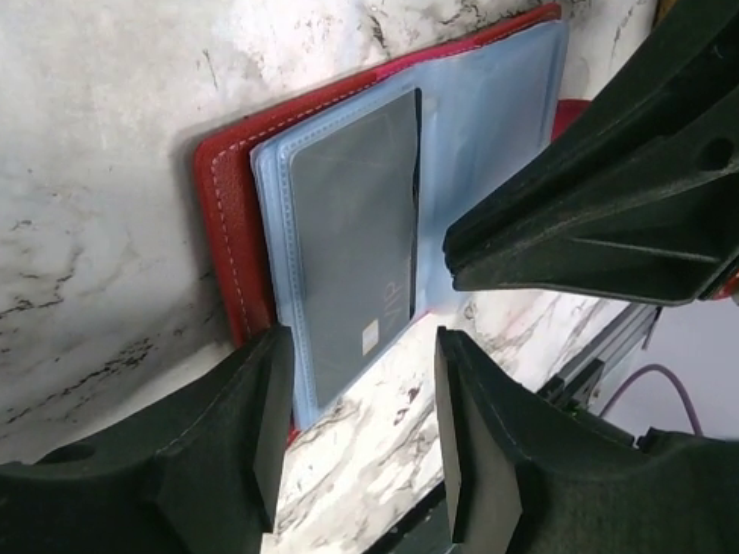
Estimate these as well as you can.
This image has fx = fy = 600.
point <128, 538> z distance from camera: 62 millimeters
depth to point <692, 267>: 186 millimeters
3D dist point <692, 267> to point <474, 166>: 77 millimeters
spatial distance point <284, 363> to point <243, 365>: 33 millimeters
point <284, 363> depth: 147 millimeters
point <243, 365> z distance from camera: 114 millimeters
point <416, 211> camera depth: 186 millimeters
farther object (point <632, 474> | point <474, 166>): point <474, 166>
